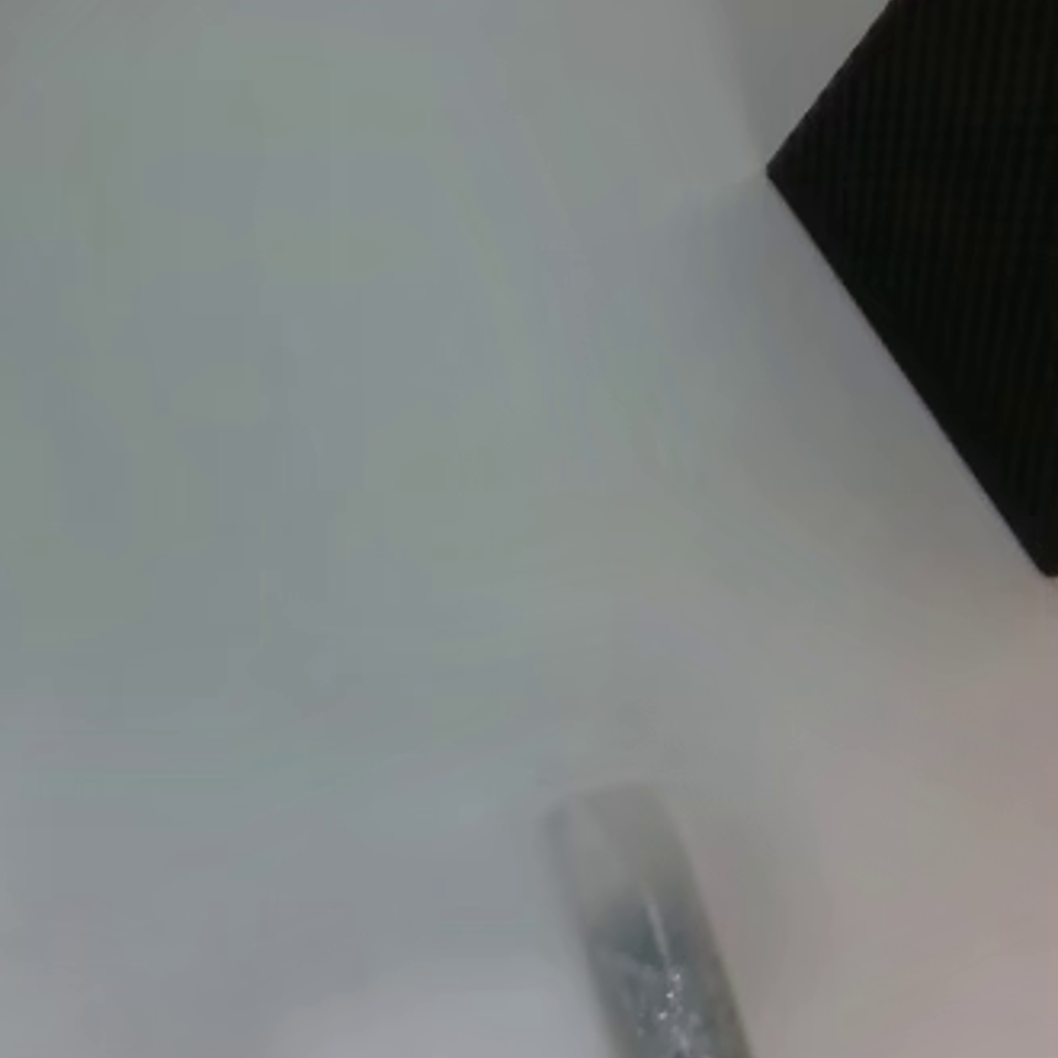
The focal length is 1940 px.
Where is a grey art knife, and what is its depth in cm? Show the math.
Position in the image: (674, 1021)
Edges: (607, 1027), (729, 987)
Size in the image = sqrt((729 - 607)^2 + (1027 - 987)^2) = 128 px
Physical size: about 1.6 cm
Depth = focal length * physical size / size in the image = 1940 * 1.6 / 128 = 24.2 cm
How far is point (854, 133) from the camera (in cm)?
26.2
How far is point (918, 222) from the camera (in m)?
0.259
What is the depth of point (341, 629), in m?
0.259
